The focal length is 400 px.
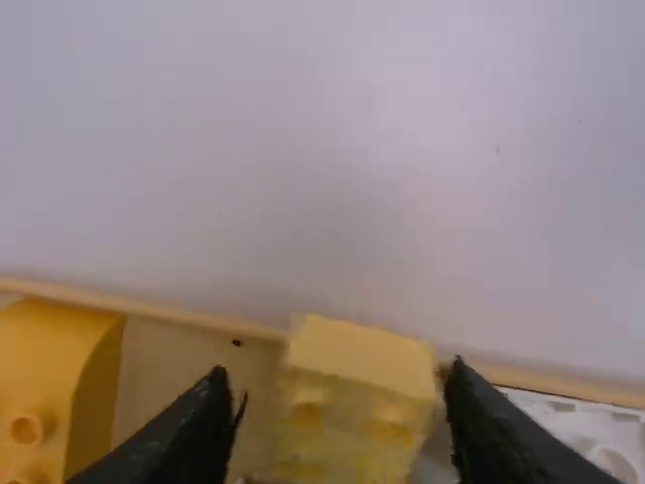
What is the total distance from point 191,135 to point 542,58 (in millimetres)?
101

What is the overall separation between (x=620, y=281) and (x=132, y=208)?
144 millimetres

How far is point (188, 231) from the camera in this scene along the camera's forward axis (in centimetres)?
11.7

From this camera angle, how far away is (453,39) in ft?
0.356

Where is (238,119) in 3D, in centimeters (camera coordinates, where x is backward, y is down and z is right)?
(-11.4, -3.7, -2.7)

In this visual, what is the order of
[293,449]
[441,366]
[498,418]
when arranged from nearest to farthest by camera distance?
[498,418]
[293,449]
[441,366]

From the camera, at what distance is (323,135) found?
0.113m

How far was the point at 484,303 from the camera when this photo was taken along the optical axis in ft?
0.371

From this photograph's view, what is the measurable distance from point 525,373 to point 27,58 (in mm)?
173

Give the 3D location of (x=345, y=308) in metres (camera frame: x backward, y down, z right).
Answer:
(-0.116, 0.018, 0.004)

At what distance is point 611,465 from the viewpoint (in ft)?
0.326

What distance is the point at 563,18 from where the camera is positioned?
0.107m

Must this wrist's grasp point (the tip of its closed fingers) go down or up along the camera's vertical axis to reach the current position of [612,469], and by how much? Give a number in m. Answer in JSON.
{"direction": "down", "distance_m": 0.022}

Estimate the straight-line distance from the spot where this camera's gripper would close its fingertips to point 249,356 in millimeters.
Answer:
31

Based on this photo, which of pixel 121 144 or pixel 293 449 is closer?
pixel 293 449

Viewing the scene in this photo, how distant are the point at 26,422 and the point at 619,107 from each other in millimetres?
176

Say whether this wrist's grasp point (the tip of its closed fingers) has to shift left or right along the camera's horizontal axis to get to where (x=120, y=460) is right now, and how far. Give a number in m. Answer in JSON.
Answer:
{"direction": "left", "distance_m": 0.031}

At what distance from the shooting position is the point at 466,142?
11.0 centimetres

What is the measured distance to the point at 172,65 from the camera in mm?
114

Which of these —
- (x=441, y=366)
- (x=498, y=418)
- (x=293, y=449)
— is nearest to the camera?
(x=498, y=418)

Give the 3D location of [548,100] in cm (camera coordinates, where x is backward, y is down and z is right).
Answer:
(-10.8, -4.0, 6.0)

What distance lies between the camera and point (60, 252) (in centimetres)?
12.0

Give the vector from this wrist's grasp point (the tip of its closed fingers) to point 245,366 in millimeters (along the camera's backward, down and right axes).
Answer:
(-20, 1, -26)

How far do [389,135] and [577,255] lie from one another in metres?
0.063

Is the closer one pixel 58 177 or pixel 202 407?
pixel 202 407

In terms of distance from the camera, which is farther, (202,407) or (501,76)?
(501,76)

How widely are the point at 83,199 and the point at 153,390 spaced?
0.062m
